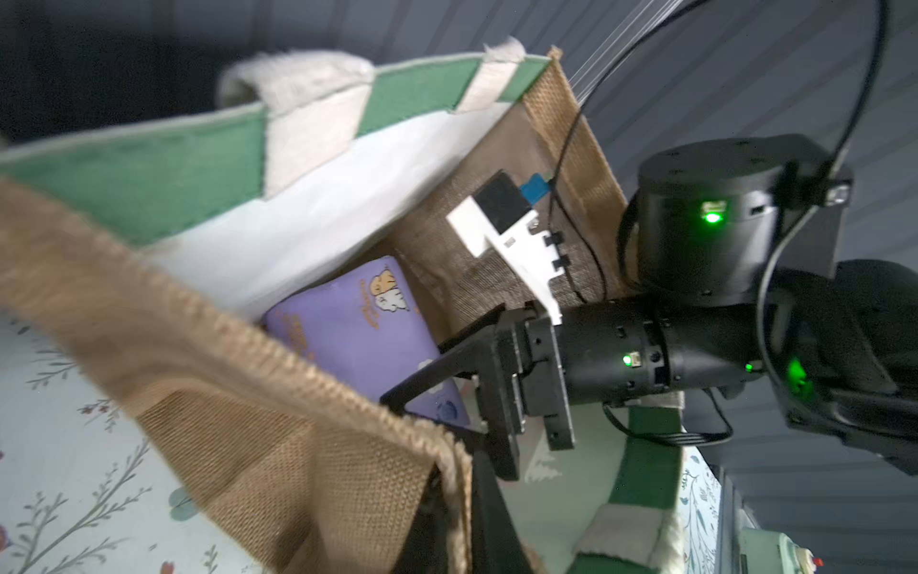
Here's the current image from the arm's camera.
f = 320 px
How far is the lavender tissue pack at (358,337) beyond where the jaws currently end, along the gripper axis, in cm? About 11.7cm
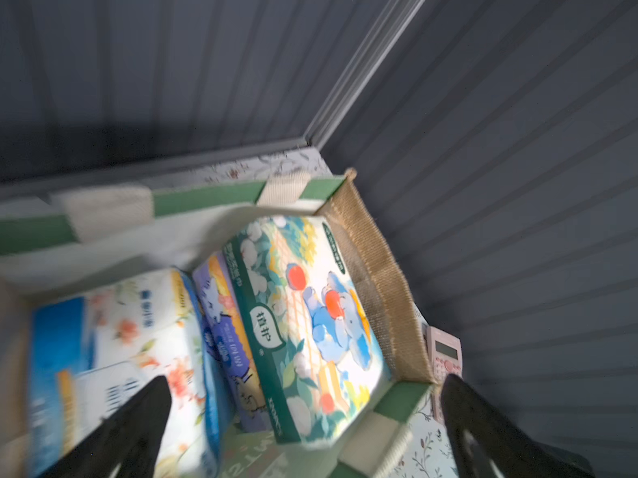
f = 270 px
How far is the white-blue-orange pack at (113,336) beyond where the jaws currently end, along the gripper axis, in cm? About 5.8cm
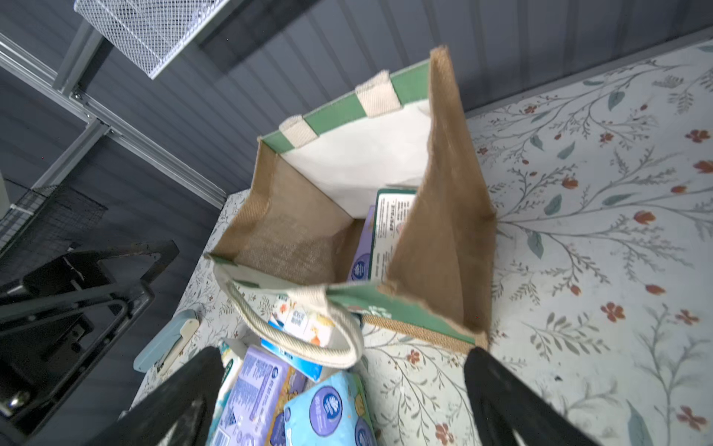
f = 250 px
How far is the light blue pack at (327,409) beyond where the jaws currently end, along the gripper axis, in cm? About 10.7cm
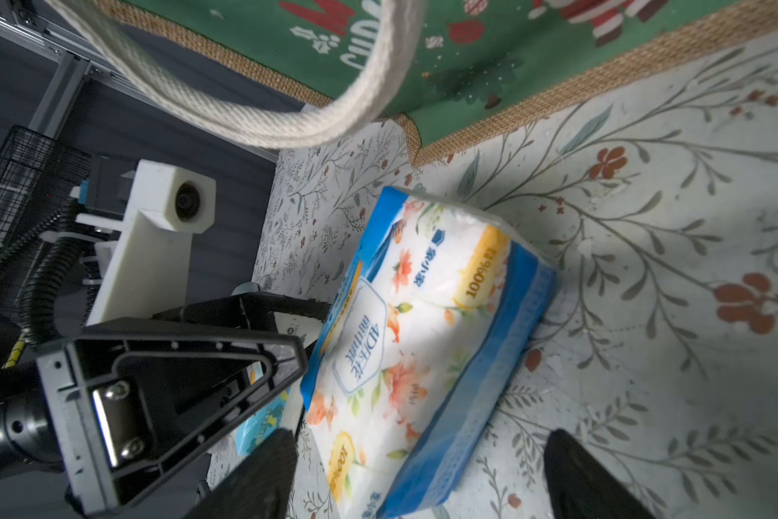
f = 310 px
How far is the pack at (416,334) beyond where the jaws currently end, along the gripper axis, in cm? About 3.4cm
